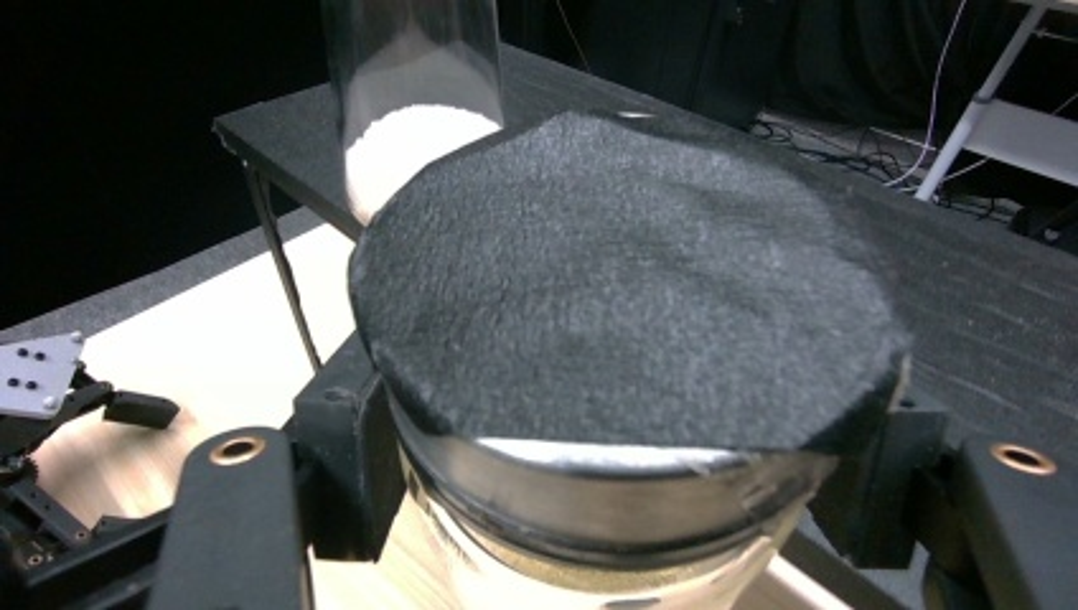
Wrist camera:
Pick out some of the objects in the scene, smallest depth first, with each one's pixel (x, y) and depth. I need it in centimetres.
1. clear container: [415, 82], 17.2 cm
2. white metal desk: [990, 125], 152.9 cm

